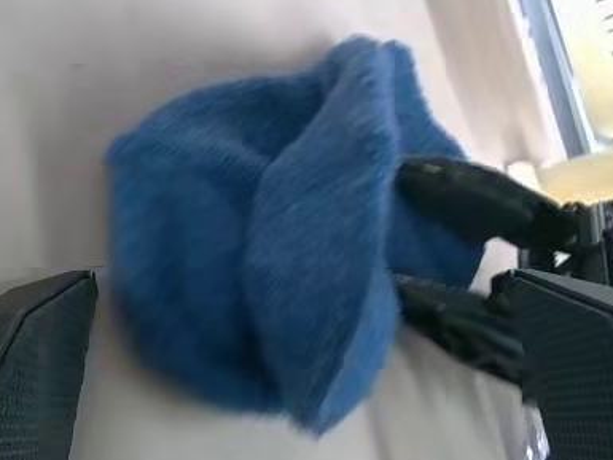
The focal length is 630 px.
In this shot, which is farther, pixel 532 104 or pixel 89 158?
pixel 532 104

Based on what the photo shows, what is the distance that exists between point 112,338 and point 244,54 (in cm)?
8.4

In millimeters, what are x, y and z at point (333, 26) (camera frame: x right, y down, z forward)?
(8, -66, 207)

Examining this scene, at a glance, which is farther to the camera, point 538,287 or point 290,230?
point 290,230

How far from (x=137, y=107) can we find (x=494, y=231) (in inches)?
5.45

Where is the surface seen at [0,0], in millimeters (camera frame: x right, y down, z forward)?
(-50, -37, 98)

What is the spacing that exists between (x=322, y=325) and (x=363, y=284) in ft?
0.033

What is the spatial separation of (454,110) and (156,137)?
22.6cm

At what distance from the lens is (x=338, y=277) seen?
0.110 meters

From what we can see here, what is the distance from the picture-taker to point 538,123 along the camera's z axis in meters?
0.476

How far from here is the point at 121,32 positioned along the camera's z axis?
0.119 meters

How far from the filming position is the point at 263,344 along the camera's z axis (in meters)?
0.110

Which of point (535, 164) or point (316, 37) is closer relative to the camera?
point (316, 37)

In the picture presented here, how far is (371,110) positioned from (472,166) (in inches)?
3.39

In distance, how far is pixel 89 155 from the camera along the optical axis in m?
0.104

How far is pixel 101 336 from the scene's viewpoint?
0.096 m

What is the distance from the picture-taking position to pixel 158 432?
99mm

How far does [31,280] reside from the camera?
0.089 metres

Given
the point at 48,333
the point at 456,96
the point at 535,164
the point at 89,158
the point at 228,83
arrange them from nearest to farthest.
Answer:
the point at 48,333 → the point at 89,158 → the point at 228,83 → the point at 456,96 → the point at 535,164

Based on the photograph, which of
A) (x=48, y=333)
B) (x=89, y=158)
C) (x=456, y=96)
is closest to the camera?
(x=48, y=333)

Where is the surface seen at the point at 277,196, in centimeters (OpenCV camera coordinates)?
(-0.6, -0.6, 12.1)

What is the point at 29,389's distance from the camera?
7.1 centimetres
